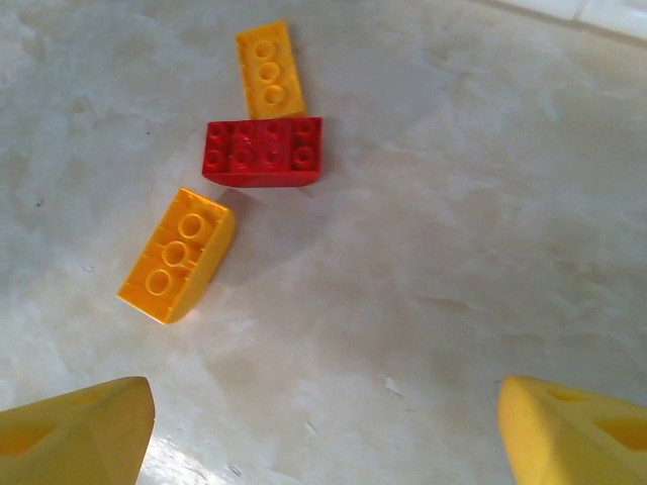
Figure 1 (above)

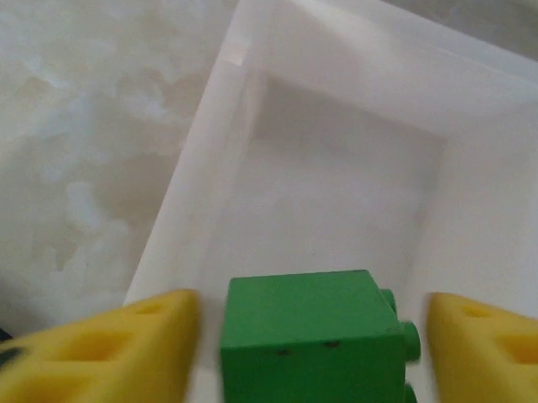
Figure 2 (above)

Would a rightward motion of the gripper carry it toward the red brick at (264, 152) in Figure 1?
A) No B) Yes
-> A
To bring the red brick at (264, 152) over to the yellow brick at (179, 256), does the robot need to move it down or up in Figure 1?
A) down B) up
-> A
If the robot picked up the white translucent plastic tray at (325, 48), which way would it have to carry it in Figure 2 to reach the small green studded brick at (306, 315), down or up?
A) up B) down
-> B
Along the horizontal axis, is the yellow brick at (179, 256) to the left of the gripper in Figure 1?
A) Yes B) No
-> A
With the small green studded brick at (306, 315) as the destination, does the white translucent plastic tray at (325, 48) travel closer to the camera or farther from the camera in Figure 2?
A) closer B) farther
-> A
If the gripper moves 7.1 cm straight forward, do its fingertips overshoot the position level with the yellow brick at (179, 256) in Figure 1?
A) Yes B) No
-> B
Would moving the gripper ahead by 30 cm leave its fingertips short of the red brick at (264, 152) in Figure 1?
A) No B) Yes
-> A
